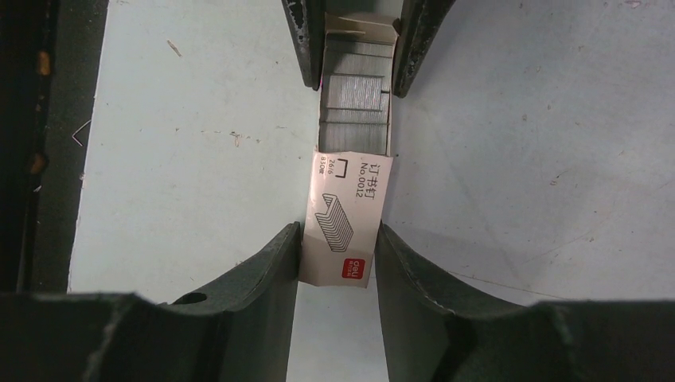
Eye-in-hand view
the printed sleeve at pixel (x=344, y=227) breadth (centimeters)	2.8
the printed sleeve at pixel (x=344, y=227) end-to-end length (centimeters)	5.2
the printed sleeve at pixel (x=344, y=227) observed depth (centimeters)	13.0
